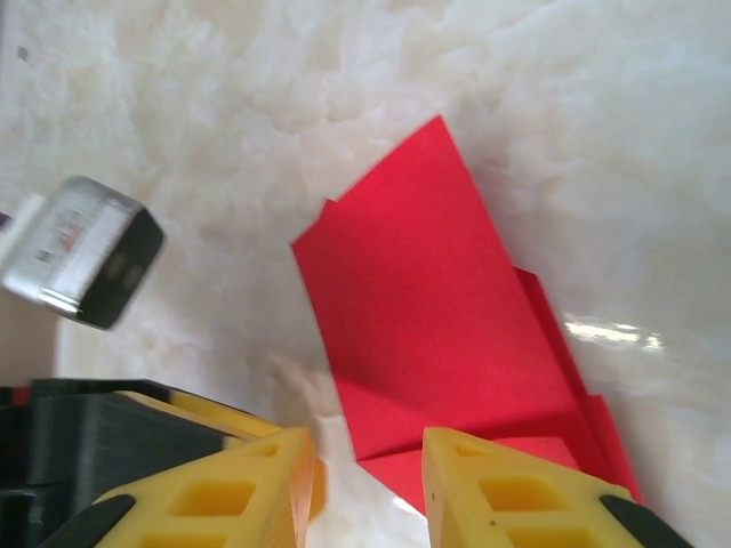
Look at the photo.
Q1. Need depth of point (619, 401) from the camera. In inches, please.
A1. About 5.0 inches from the camera.

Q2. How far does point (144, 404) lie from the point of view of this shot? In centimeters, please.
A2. The depth is 12.3 centimeters.

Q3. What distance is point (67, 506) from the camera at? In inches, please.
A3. I'd say 4.4 inches.

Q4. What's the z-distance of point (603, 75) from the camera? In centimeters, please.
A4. 13.5 centimeters from the camera.

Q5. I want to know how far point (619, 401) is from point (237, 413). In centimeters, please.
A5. approx 13.7 centimeters

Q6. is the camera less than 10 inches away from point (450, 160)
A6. yes

